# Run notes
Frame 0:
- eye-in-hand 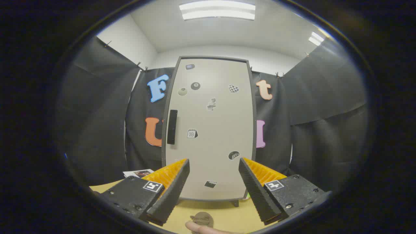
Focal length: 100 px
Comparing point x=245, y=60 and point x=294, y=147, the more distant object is point x=294, y=147.
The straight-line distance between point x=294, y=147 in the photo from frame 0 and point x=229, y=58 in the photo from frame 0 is 103.4 cm.
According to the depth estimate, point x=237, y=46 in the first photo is 107.7 cm from the camera.
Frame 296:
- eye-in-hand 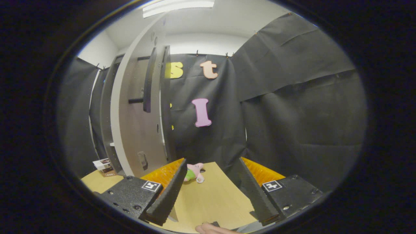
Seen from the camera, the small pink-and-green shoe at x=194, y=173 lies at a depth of 61.3 cm.
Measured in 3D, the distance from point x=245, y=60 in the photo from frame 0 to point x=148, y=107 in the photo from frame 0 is 83.8 cm.
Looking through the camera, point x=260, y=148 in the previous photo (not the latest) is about 84.1 cm away.
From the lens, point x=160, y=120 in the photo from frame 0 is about 76.9 cm away.
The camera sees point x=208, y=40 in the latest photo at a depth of 107.6 cm.
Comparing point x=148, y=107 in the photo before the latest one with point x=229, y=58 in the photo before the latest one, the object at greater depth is point x=148, y=107 in the photo before the latest one.
